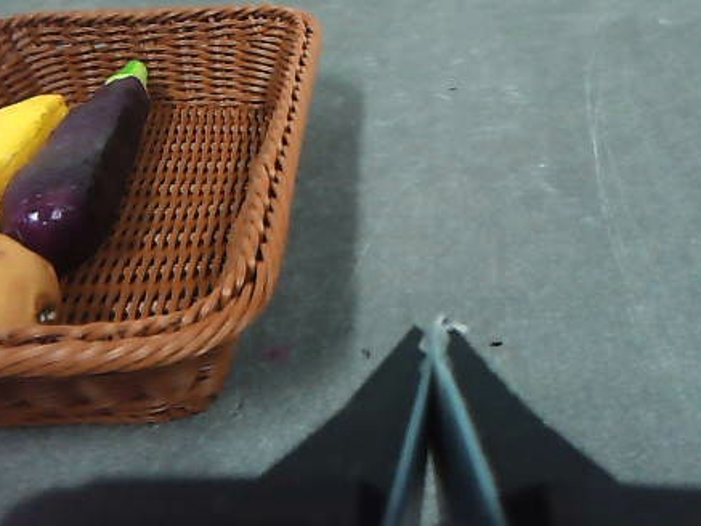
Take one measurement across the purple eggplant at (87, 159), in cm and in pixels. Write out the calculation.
Actual span ≈ 4.1 cm
Edge pixels: (52, 133), (125, 188)
Apparent span = √((125 − 52)² + (188 − 133)²) = 91 px
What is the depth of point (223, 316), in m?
0.22
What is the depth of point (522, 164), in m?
0.41
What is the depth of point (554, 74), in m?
0.51
